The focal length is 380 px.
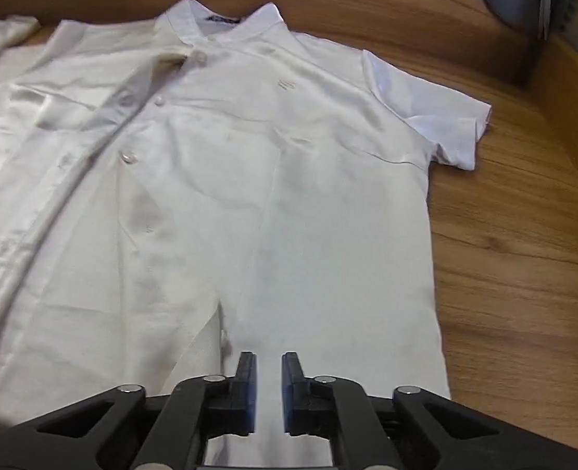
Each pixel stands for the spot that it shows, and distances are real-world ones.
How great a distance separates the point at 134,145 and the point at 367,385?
0.869ft

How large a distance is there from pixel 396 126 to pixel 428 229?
0.128 meters

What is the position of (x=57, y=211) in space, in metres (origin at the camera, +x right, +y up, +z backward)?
(-0.175, 0.021, -0.259)

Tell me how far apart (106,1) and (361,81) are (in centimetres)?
46.2

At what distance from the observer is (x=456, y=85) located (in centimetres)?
48.8

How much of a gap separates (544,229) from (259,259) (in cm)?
28.1

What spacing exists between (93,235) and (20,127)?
0.642 feet

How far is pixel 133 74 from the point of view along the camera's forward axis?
0.364m

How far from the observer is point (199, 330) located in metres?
0.218

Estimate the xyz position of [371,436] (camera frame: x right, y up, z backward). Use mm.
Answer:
(16, -37, -65)

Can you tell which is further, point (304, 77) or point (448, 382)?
point (304, 77)

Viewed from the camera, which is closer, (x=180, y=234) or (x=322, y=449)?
(x=322, y=449)

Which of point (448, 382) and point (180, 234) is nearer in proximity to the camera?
point (448, 382)

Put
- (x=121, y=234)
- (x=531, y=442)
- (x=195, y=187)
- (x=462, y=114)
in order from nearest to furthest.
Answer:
(x=531, y=442)
(x=121, y=234)
(x=195, y=187)
(x=462, y=114)

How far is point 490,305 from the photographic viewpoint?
25.8 cm

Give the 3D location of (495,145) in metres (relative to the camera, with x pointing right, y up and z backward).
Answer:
(0.241, 0.108, -0.402)

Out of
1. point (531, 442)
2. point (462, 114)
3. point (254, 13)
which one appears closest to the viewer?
point (531, 442)

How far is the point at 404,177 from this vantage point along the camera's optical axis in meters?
0.317

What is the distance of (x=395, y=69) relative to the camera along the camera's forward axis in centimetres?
46.0

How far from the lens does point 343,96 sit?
0.395 meters

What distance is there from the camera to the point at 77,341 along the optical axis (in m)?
0.200

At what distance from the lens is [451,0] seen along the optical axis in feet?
1.594

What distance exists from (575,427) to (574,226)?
0.726 ft
